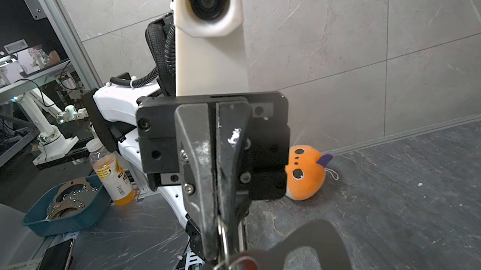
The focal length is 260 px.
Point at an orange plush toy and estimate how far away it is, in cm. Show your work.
Position in the image: (304, 177)
Edge pixels: (295, 200), (312, 147)
Size in the image = sqrt((312 - 295)**2 + (200 - 147)**2) = 56 px
Physical size ~ 11.6 cm
Depth = focal length * physical size / size in the image = 260 * 11.6 / 56 = 53.9 cm
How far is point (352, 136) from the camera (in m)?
0.766
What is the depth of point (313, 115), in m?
0.734
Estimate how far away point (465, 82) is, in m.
0.693
